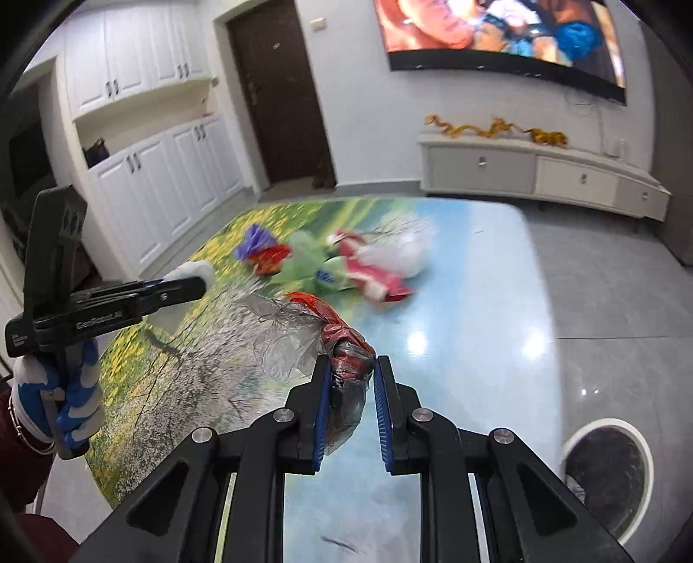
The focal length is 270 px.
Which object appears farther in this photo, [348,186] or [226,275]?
[348,186]

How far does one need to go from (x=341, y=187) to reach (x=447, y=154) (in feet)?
2.74

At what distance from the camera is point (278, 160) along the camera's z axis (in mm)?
2351

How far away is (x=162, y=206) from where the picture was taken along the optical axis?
1.52 meters

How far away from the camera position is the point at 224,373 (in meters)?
0.23

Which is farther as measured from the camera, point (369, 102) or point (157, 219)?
point (157, 219)

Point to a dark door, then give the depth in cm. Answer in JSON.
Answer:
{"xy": [282, 95], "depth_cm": 186.5}

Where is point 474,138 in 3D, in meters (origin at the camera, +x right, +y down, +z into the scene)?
(0.648, -0.831, 1.127)

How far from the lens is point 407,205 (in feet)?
1.40

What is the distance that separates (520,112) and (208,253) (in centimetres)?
168.9

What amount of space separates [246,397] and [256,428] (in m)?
0.16

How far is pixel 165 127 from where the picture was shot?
4.899 ft

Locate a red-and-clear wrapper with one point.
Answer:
(341,346)

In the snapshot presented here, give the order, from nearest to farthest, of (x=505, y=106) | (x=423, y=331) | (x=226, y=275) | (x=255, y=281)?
(x=423, y=331), (x=255, y=281), (x=226, y=275), (x=505, y=106)

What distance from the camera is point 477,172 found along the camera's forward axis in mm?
1167

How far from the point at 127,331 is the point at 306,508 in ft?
1.31

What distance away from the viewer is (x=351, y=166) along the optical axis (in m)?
1.65

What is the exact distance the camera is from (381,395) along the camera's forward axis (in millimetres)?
96

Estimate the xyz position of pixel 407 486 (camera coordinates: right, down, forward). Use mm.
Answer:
(35, 122, 136)
